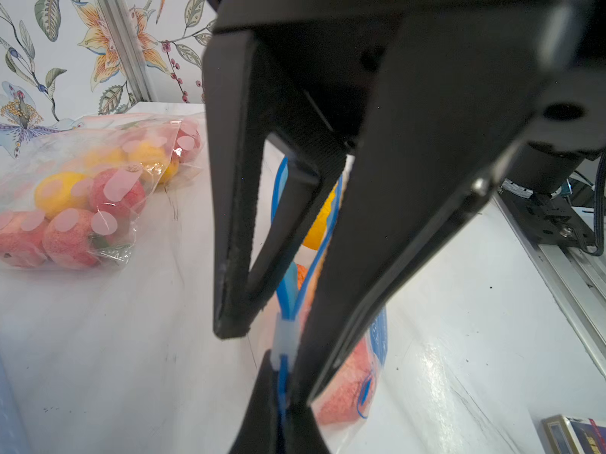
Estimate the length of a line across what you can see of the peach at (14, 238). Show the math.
Physical size ≈ 5.6 cm
Edges: (14, 212), (14, 266)
Size in the image = 266 - 212 = 54 px
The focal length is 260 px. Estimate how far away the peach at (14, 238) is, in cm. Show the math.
Distance = focal length · physical size / size in the image = 260 · 5.6 / 54 = 27.0 cm
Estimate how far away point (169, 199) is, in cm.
37.5
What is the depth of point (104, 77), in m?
0.591
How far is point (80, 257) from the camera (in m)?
0.269
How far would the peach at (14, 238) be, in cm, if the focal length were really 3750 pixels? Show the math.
Distance = focal length · physical size / size in the image = 3750 · 5.6 / 54 = 388.9 cm
